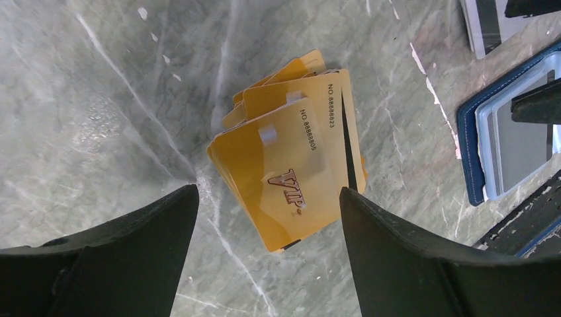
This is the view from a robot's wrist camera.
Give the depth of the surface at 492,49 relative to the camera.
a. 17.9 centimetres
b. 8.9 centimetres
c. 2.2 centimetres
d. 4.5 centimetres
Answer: a. 17.9 centimetres
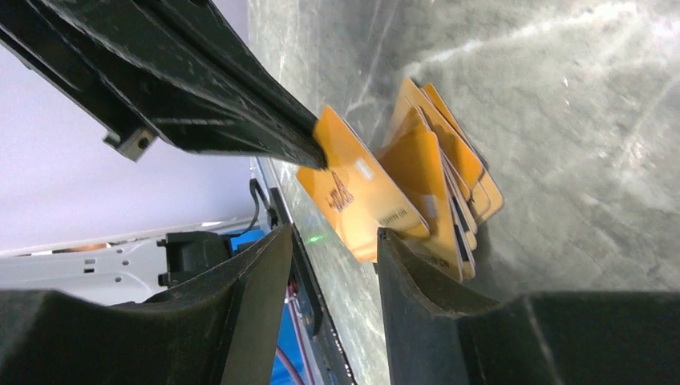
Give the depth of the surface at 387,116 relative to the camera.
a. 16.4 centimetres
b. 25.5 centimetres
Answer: a. 16.4 centimetres
